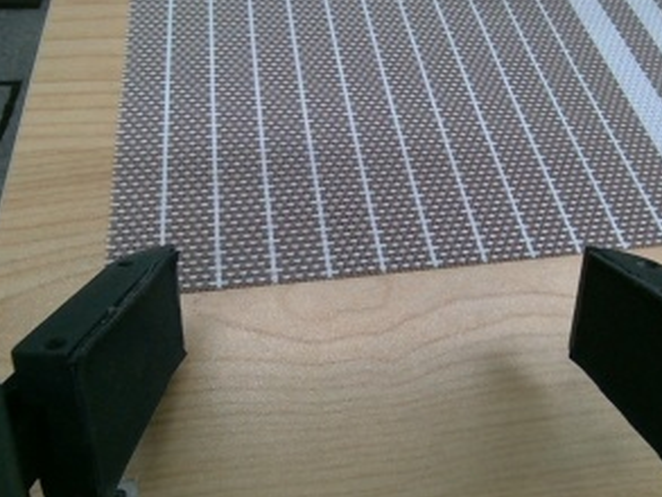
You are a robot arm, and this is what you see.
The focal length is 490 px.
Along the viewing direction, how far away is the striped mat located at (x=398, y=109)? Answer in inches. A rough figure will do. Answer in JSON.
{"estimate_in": 6}
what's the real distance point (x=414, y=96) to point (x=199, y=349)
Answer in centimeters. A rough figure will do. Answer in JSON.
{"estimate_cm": 10}
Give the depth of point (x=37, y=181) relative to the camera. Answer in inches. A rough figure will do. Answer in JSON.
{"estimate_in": 5}
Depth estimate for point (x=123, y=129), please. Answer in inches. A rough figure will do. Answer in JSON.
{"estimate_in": 5}
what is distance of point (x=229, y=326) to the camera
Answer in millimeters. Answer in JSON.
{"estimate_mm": 112}
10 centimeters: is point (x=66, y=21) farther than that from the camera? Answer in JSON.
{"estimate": true}
